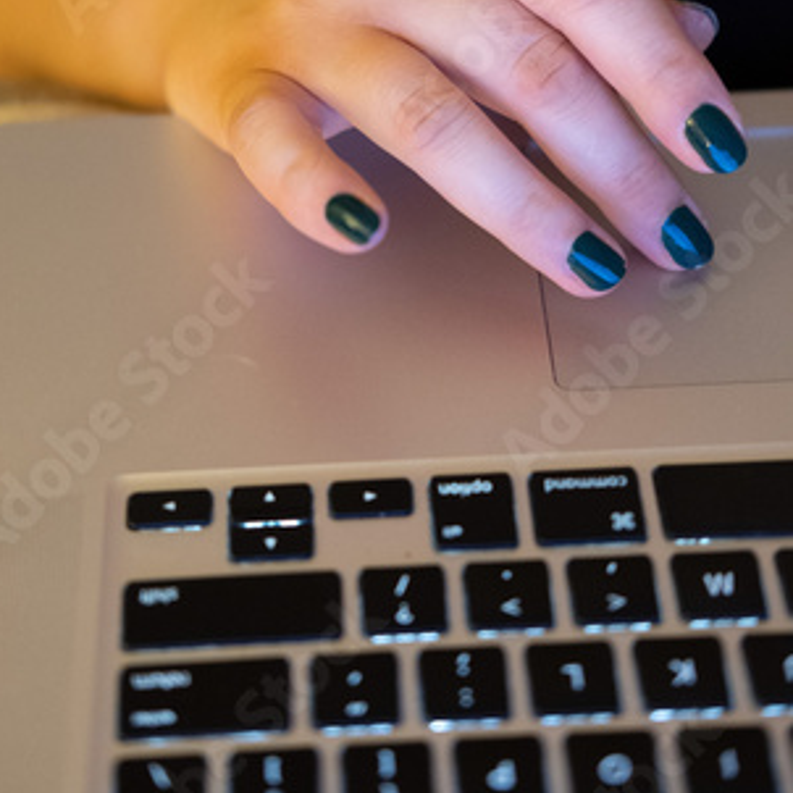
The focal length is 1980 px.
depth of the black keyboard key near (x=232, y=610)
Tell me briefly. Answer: The camera is 0.358 m from the black keyboard key near (x=232, y=610).
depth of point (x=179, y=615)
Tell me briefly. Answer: The camera is 0.358 m from point (x=179, y=615).
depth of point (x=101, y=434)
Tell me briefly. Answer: The camera is 0.387 m from point (x=101, y=434).
